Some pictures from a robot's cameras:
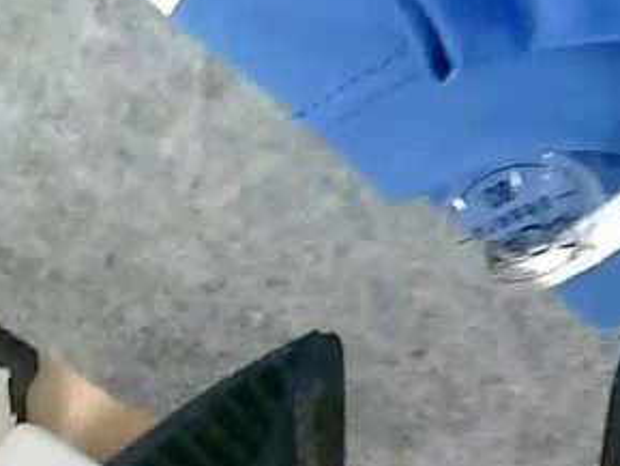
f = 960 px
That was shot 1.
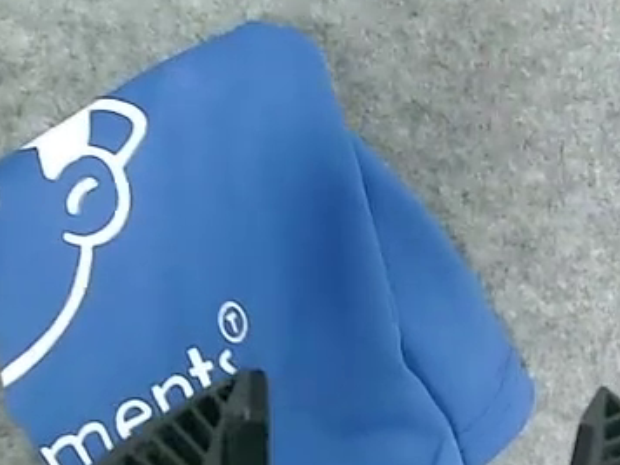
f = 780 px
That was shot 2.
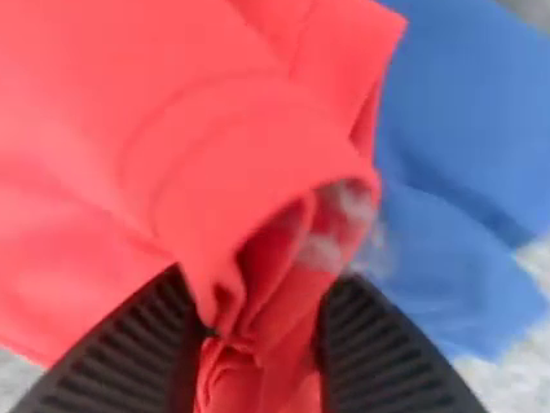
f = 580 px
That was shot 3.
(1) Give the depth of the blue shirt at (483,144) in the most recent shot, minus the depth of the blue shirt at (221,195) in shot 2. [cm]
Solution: -8.5 cm
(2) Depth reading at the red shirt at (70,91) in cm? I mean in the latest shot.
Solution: 11.3 cm
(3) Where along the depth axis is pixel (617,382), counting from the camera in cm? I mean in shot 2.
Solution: 30.9 cm
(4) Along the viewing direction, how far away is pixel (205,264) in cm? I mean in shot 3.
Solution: 9.9 cm
